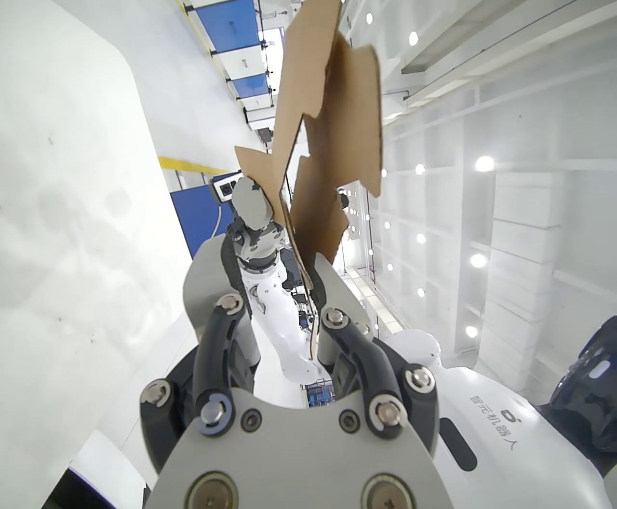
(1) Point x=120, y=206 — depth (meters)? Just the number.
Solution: 0.403
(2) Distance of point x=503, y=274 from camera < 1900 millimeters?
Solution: nope
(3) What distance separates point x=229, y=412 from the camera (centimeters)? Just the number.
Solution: 5.9
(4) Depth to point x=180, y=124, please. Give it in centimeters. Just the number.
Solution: 242.7
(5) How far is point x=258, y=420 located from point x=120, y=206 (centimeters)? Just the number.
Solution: 48.6
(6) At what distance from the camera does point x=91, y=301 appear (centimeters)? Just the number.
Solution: 31.1
